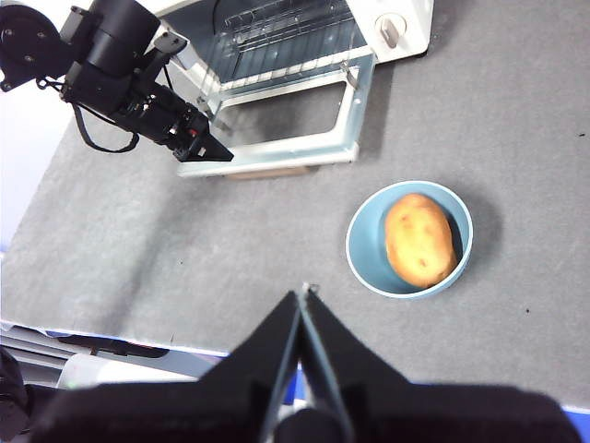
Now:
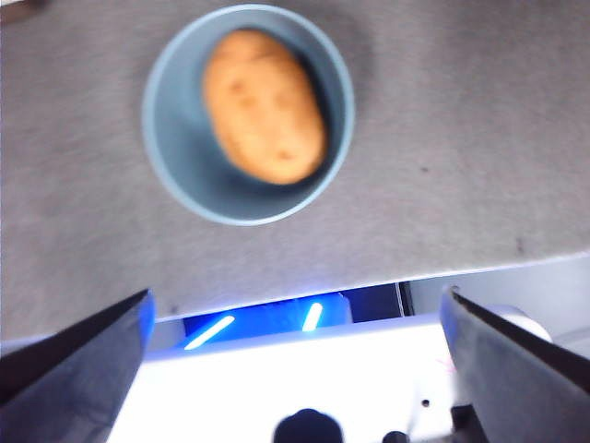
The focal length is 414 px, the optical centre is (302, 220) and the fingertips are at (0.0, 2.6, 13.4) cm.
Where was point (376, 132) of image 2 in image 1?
[494, 276]
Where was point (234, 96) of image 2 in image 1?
[401, 222]
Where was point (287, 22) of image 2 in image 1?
[444, 194]
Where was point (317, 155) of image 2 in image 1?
[444, 270]
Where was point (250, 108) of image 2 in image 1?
[408, 229]
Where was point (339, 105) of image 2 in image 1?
[465, 246]
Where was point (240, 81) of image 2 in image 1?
[406, 215]
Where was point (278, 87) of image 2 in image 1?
[428, 222]
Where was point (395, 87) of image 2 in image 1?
[513, 250]
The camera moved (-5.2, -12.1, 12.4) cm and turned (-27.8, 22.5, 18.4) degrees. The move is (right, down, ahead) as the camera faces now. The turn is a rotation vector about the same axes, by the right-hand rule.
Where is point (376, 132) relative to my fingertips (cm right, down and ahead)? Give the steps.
Match in image 1: (494, 276)
Lens distortion: small
Without the rotation = (494, 276) rotated by (27.8, -22.5, -18.4) degrees = (301, 36)
Parallax in y = 36 - 132 = -96 px
Pixels from centre = 36 - 220 = -184 px
Depth = (focal length * move down - pixels from centre * move ahead) / parallax = (414 * (-12.1) - (-184) * 12.4) / (-96) = (-5009.4 - (-2281.6)) / (-96) = -2727.8 / (-96) = 28.4 cm
Right of the camera = (x - centre x) * depth / focal length = (376 - 302) * 28.4 / 414 = 5.1 cm
Down from the camera = (y - centre y) * depth / focal length = (132 - 220) * 28.4 / 414 = -6.0 cm
Offset = (right, down, depth) - fingertips = (5.1, -6.0, 28.4) - (0.0, 2.6, 13.4) = (5.1, -8.6, 15.0) cm
Would the fingertips close on that exact spot? no
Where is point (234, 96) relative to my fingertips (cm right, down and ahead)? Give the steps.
Match in image 1: (401, 222)
Lens distortion: small
Without the rotation = (401, 222) rotated by (27.8, -22.5, -18.4) degrees = (196, -2)
Parallax in y = -2 - 96 = -98 px
Pixels from centre = -2 - 220 = -222 px
Depth = (focal length * move down - pixels from centre * move ahead) / parallax = (414 * (-12.1) - (-222) * 12.4) / (-98) = (-5009.4 - (-2752.8)) / (-98) = -2256.6 / (-98) = 23.0 cm
Right of the camera = (x - centre x) * depth / focal length = (234 - 302) * 23.0 / 414 = -3.8 cm
Down from the camera = (y - centre y) * depth / focal length = (96 - 220) * 23.0 / 414 = -6.9 cm
Offset = (right, down, depth) - fingertips = (-3.8, -6.9, 23.0) - (0.0, 2.6, 13.4) = (-3.8, -9.5, 9.6) cm
Would the fingertips close on that exact spot? no
